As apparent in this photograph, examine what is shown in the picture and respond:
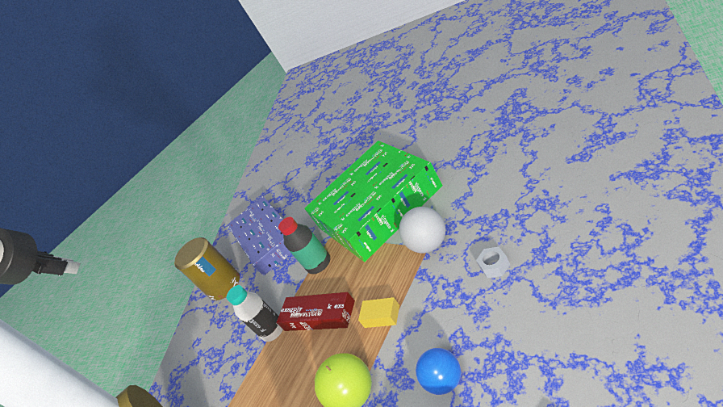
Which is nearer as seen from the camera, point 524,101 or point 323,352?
point 323,352

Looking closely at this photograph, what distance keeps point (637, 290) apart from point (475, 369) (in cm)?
22.2

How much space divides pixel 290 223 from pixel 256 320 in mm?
168

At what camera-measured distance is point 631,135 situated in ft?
2.76

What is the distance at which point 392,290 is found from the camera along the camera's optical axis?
848mm

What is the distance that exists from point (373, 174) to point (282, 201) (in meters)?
0.28

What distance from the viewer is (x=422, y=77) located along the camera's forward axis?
1261mm

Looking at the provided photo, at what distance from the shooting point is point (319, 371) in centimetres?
71.4

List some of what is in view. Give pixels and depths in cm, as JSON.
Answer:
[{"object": "bottle", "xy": [304, 245], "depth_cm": 91.5}, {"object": "nut", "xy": [495, 267], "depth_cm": 76.1}, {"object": "box", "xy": [374, 198], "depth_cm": 93.0}]

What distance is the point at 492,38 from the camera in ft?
4.05

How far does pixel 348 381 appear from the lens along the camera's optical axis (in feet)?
2.27

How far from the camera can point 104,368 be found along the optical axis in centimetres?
258.2

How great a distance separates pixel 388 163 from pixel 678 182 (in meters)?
0.46

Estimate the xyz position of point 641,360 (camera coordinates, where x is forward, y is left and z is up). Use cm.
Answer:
(60.5, -31.6, -17.7)

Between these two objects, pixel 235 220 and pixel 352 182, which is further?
pixel 235 220

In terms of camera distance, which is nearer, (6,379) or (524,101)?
(6,379)

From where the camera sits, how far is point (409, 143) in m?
1.10

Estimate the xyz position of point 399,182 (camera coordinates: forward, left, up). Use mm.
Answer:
(927, -66, 37)
